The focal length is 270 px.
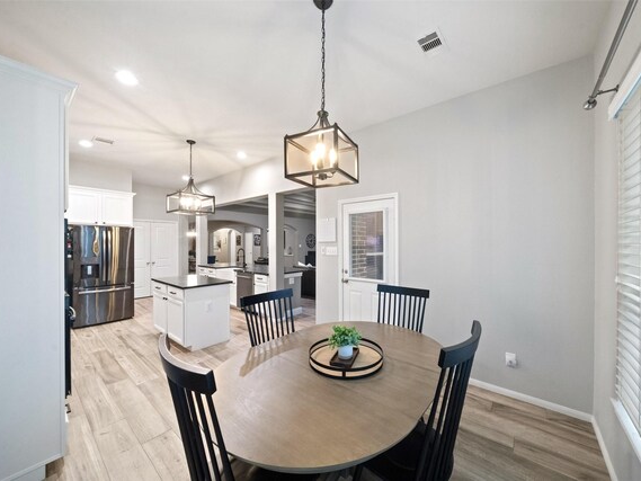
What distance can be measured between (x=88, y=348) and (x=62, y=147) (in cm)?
322

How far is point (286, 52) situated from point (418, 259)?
2363 millimetres

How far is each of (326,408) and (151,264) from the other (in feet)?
23.8

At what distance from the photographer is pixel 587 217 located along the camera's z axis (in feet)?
6.59

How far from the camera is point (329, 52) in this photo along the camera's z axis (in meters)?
2.15

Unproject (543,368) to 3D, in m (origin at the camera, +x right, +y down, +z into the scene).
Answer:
(1.93, 1.11, 2.19)

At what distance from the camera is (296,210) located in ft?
30.2

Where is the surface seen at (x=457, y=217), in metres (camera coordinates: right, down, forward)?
(1.43, -0.23, 2.68)

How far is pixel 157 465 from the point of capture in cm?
180

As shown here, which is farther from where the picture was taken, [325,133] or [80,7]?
[80,7]

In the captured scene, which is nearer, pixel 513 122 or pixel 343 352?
pixel 343 352

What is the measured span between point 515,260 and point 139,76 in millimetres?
3828

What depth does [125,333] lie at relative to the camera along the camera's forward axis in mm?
4417

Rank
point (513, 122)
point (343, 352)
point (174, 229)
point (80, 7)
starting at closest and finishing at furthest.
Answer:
point (343, 352) < point (80, 7) < point (513, 122) < point (174, 229)

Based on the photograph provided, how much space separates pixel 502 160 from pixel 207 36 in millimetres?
2691

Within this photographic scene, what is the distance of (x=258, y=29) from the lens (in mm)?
1944

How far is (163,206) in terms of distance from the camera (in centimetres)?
723

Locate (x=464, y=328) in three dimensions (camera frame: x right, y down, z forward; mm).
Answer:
(1479, 896, 2637)

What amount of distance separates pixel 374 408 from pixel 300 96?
2.82 m

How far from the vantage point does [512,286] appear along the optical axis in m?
2.37

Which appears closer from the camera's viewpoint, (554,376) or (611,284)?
(611,284)

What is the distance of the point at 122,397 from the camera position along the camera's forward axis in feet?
8.49

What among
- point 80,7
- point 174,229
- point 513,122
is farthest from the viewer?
point 174,229
